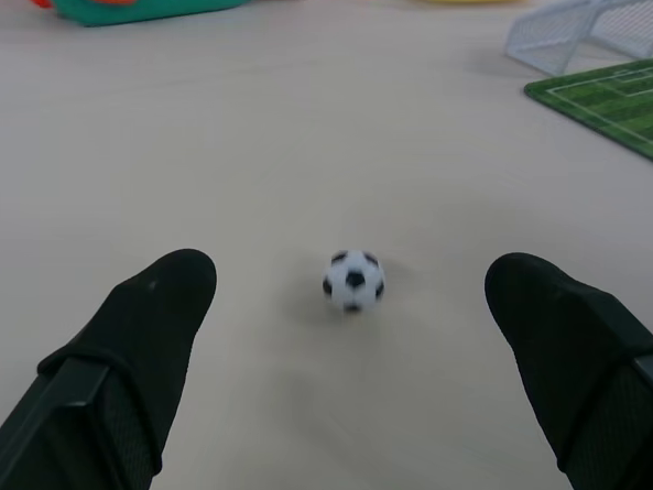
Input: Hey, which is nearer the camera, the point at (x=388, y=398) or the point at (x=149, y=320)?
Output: point at (x=149, y=320)
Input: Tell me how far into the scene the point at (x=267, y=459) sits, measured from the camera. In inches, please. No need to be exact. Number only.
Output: 4
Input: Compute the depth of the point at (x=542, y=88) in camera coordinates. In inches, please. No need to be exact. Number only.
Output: 12
